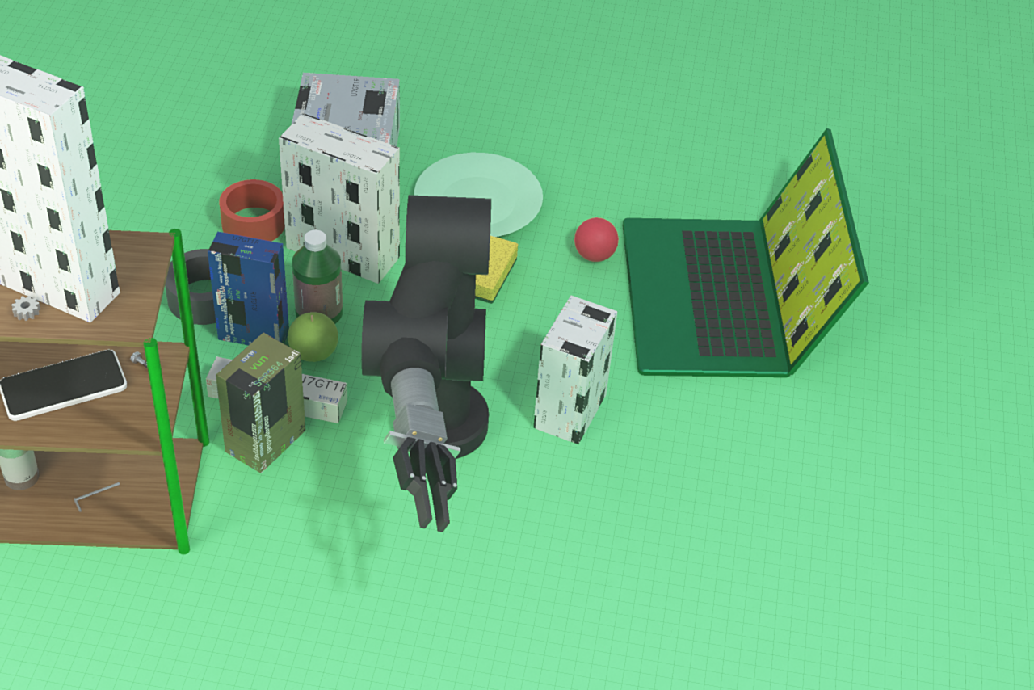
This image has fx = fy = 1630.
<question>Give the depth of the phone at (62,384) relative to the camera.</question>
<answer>about 1.97 metres</answer>
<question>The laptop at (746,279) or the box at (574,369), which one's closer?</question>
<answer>the box</answer>
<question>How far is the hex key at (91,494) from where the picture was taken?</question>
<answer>about 2.10 metres</answer>
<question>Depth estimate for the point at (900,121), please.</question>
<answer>about 2.74 metres</answer>
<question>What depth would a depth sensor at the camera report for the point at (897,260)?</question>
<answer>about 2.50 metres</answer>
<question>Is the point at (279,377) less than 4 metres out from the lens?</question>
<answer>yep</answer>
